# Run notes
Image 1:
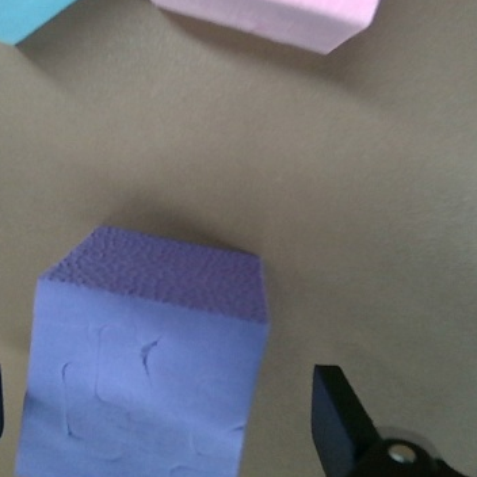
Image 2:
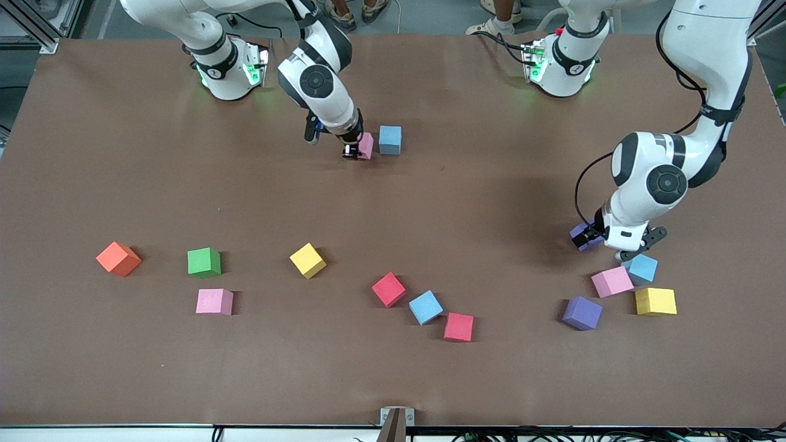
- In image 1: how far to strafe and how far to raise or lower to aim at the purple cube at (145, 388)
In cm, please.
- 0.1 centimetres left, 1.6 centimetres up
